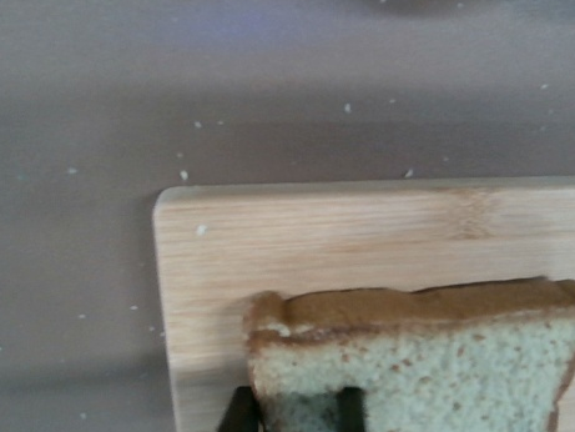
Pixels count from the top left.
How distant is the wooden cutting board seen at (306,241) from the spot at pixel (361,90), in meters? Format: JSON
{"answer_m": 0.052}
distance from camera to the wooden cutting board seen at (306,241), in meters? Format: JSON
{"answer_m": 0.156}
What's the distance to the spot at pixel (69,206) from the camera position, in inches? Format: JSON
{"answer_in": 6.1}
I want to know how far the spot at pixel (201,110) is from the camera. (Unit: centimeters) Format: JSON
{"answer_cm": 15.2}
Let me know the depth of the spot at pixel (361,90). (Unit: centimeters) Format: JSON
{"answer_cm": 15.6}
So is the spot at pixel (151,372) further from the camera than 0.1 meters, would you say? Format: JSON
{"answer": true}
